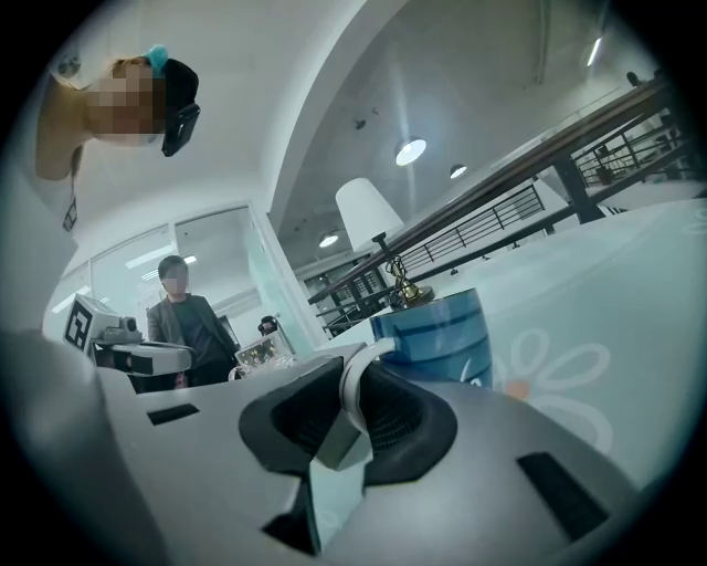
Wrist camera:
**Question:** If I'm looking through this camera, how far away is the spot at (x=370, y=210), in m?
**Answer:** 0.397m

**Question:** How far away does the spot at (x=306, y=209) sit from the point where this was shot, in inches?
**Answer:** 155.7in

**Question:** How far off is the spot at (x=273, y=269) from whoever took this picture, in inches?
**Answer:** 67.0in

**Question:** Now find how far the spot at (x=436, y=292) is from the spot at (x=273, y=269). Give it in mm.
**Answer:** 1685mm

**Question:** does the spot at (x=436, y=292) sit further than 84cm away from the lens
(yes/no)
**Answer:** no

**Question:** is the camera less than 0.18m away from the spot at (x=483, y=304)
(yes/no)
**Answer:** no

